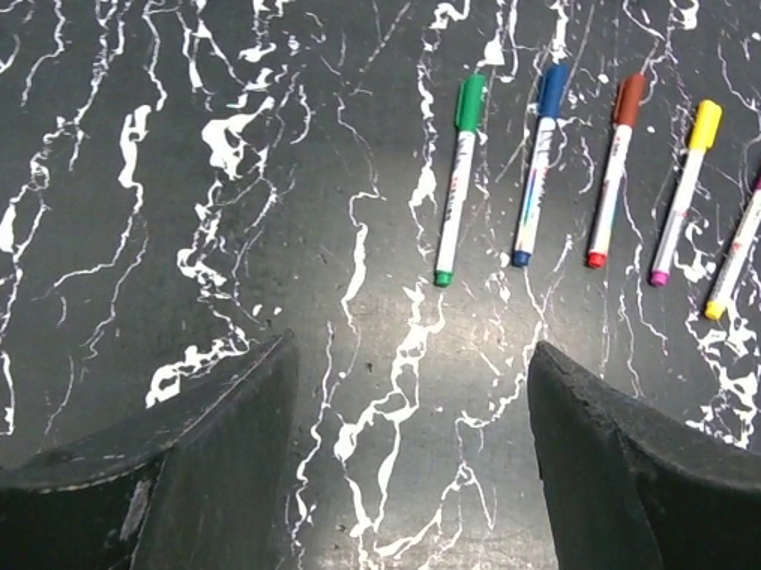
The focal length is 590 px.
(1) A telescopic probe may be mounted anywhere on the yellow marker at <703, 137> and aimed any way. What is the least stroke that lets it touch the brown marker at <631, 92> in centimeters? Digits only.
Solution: 3
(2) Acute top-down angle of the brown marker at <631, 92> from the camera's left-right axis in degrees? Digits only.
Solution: 72
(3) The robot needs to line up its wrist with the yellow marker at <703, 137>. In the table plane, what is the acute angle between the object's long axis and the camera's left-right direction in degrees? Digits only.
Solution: 67
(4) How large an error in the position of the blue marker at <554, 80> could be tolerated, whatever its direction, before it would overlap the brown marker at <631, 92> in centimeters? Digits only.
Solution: 4
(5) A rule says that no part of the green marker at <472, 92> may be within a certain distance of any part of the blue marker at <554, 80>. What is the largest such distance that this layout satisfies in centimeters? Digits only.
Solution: 3
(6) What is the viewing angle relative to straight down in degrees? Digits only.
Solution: 12
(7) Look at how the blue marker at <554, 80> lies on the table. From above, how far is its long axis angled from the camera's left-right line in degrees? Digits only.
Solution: 76
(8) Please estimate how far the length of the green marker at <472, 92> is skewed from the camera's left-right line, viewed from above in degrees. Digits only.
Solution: 80
